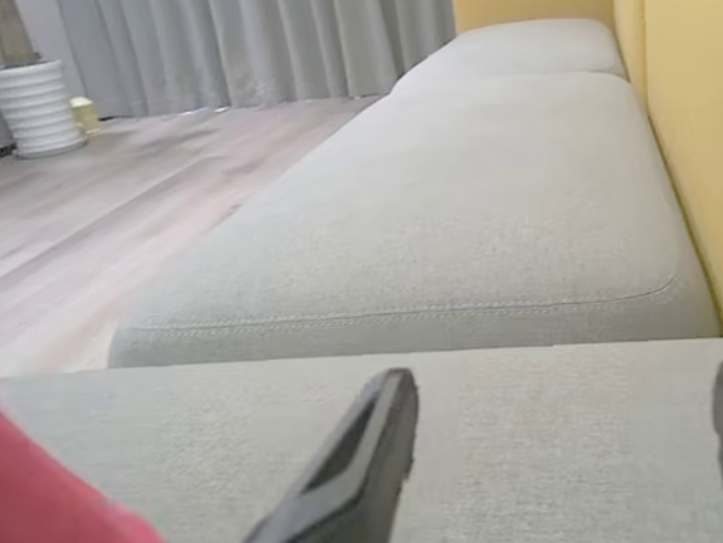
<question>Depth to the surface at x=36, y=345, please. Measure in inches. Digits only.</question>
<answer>64.0</answer>
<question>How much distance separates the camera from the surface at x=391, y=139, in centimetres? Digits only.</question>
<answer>108.4</answer>
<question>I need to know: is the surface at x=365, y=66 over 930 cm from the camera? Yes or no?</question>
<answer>No.</answer>
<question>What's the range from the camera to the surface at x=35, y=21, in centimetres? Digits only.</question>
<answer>399.8</answer>
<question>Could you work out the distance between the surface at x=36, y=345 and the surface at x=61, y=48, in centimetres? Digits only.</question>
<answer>300.9</answer>
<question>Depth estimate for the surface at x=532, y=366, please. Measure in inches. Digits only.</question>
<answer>17.0</answer>
